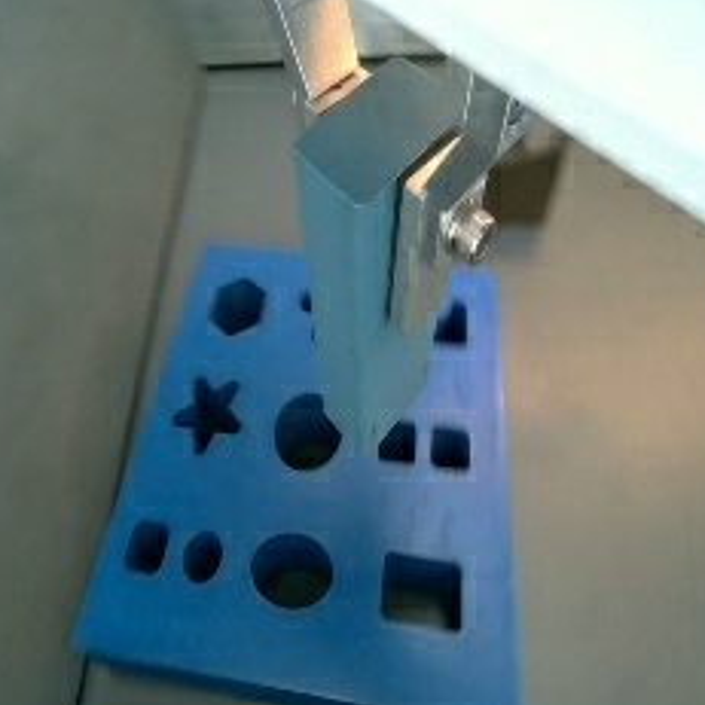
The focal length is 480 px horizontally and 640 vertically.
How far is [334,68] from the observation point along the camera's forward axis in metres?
0.139

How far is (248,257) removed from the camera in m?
0.373

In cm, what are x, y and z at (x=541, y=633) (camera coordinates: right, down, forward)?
(11.6, 12.9, 29.1)

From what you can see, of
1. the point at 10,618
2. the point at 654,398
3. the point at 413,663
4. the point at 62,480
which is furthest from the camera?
the point at 654,398

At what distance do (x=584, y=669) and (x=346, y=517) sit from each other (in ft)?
0.519

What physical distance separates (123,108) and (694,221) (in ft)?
1.824

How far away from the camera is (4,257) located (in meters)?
0.323

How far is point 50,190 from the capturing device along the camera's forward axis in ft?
1.210

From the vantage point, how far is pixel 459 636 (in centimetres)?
24.4

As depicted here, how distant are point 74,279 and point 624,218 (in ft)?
1.597

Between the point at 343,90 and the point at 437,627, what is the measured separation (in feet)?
0.793

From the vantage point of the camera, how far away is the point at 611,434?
0.354 metres

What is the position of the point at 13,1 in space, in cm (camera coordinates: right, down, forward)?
(-28.7, -22.3, 40.1)

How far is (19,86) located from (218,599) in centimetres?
34.7

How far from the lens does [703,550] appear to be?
0.313m

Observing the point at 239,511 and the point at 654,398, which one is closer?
the point at 239,511

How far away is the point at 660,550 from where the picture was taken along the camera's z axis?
0.314 m

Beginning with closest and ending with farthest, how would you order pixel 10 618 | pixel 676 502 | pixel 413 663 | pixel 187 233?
pixel 413 663
pixel 10 618
pixel 676 502
pixel 187 233

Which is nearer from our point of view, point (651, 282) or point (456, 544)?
point (456, 544)

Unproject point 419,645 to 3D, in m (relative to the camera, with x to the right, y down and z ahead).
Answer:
(0.034, 0.113, 0.242)

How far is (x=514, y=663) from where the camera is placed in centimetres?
23.8

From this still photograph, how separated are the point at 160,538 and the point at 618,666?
0.279 m

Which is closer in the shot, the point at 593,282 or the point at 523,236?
the point at 593,282
